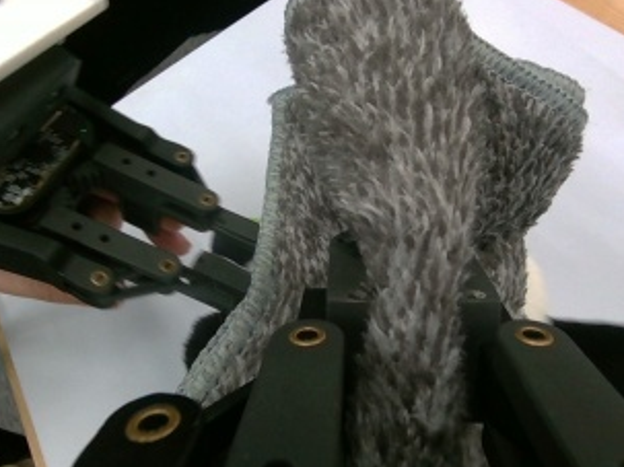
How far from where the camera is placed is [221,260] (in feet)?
0.56

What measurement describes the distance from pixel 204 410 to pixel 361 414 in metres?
0.03

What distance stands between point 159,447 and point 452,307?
0.161ft

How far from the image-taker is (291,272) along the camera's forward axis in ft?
0.40

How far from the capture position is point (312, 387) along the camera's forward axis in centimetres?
6.1

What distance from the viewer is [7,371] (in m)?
0.34

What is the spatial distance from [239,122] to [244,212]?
87mm

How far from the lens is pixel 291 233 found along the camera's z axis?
0.13m

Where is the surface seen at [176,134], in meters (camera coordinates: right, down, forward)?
(-0.113, -0.083, 0.392)

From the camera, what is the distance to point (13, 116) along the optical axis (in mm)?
141

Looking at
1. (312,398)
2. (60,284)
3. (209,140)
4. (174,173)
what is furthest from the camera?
(209,140)

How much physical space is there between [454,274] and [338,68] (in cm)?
4.8

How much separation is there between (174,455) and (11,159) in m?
0.15

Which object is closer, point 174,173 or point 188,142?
point 174,173

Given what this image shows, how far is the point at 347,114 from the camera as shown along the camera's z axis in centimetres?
9.0

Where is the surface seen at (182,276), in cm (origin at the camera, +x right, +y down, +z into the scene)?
(-4.7, 1.6, 16.9)

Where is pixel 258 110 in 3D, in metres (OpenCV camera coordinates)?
(-0.043, -0.102, 0.378)

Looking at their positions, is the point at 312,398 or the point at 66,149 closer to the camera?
the point at 312,398

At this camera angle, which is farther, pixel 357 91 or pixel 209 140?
pixel 209 140

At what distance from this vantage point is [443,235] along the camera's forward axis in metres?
0.08

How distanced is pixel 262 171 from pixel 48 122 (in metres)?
0.19

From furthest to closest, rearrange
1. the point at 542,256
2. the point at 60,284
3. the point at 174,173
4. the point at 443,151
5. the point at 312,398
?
1. the point at 542,256
2. the point at 174,173
3. the point at 60,284
4. the point at 443,151
5. the point at 312,398

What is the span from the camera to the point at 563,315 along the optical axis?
24.3 cm
